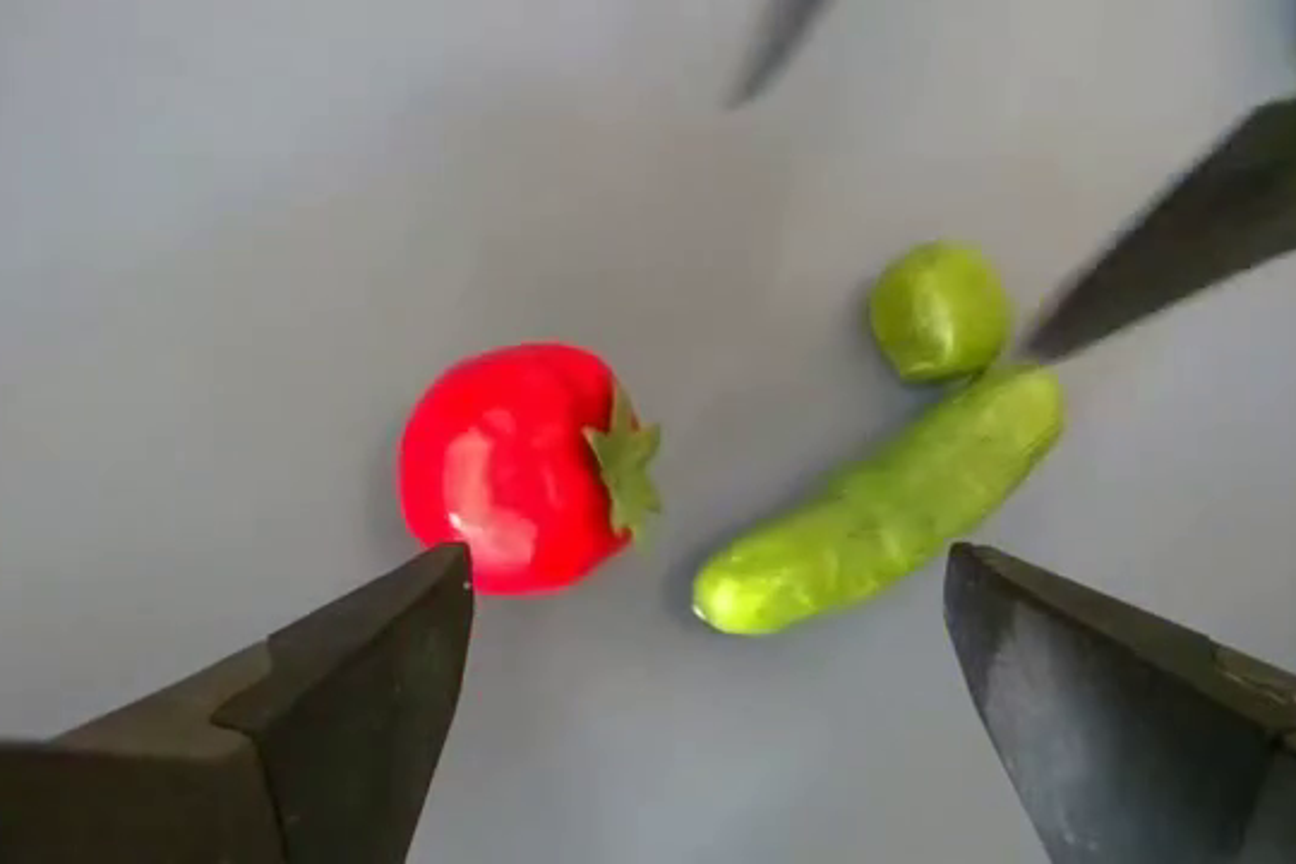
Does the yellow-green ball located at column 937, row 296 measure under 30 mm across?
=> no
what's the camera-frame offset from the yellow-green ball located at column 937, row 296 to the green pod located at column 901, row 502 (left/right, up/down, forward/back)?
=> left by 23 mm, down by 71 mm, back by 31 mm
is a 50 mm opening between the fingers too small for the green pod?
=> no
